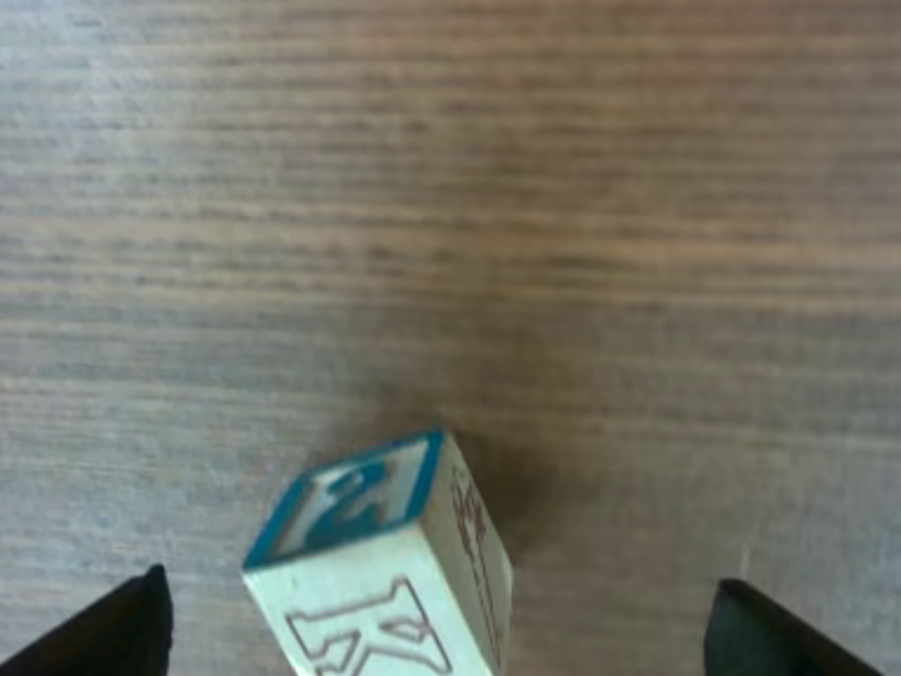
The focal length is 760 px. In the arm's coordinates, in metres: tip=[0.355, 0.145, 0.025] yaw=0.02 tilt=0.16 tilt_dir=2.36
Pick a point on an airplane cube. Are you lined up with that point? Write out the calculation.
Airplane cube: at (376, 569)
Going straight down, the gripper lands at: (440, 595)
Gap right in the picture ≈ -0.008 m
Gap up in the picture ≈ 0.003 m
Picture right, in the arm's axes = (cos(yaw), sin(yaw)) = (cos(0.02), sin(0.02)) = (1.000, 0.020)
Picture up, in the arm's axes = (-sin(yaw), cos(yaw)) = (-0.020, 1.000)
Move = gap right × picture right + gap up × picture up = -0.008 × (1.000, 0.020) + 0.003 × (-0.020, 1.000) = (-0.008, 0.003) m
Target = tip + move = (0.355, 0.145) + (-0.008, 0.003) = (0.347, 0.148) m
Distance to move = √((-0.008)² + 0.003²) = 0.009 m
Lined up (within 0.02 m)? 0.009 < 0.02, so yes
